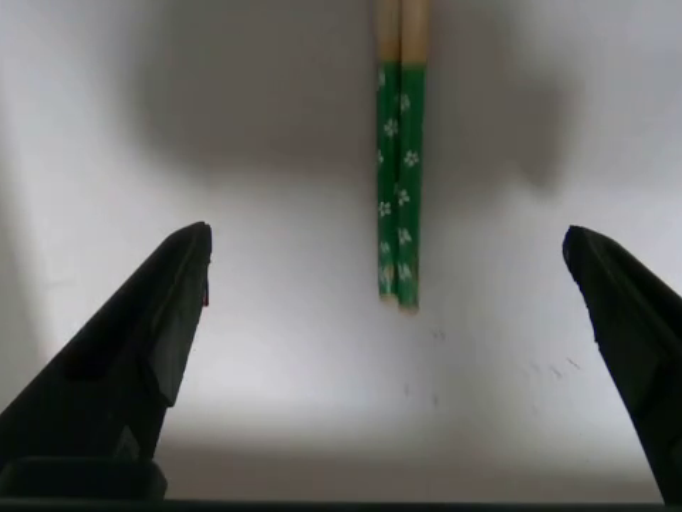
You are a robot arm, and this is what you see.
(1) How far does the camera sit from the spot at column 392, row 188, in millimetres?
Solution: around 144 mm
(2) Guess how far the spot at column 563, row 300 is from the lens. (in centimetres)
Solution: around 15.5 cm
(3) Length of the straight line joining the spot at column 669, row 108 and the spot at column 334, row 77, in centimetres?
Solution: around 9.6 cm
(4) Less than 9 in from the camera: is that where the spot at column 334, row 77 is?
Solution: yes
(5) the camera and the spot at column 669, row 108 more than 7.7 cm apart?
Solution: yes
